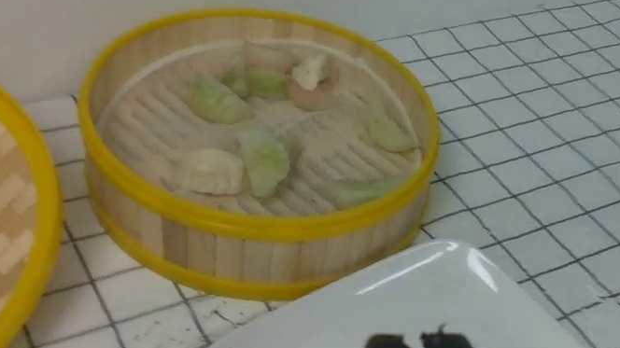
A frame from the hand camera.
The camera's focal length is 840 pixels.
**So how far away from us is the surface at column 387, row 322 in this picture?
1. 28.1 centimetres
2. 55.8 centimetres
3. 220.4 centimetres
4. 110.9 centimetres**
2. 55.8 centimetres

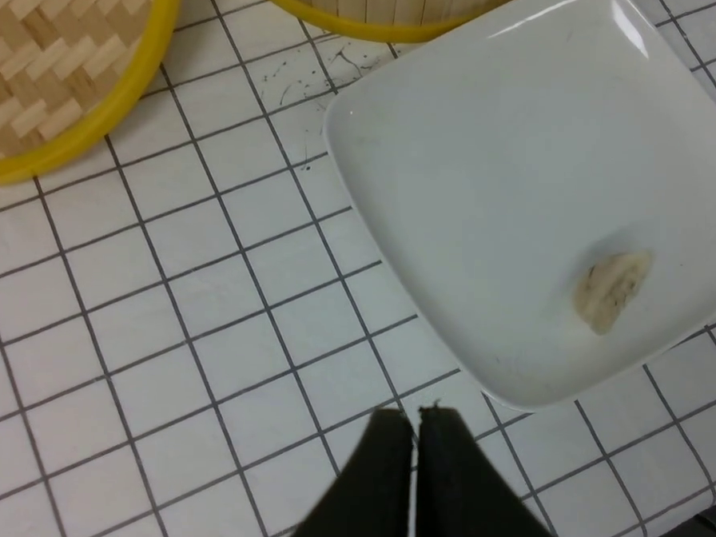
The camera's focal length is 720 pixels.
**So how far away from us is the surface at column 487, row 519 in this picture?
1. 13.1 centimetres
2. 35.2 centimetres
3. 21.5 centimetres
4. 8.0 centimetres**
4. 8.0 centimetres

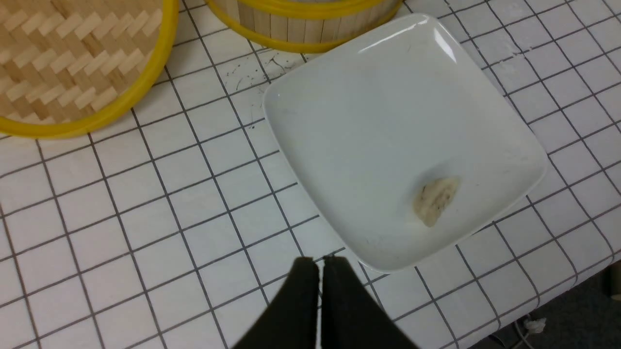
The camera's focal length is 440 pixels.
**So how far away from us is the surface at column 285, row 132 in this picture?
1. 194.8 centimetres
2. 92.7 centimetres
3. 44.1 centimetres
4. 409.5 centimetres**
3. 44.1 centimetres

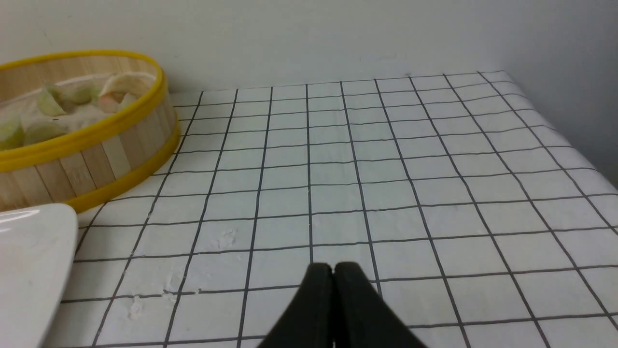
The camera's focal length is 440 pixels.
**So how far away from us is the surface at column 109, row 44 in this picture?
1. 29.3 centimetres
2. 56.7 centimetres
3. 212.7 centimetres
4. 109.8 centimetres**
2. 56.7 centimetres

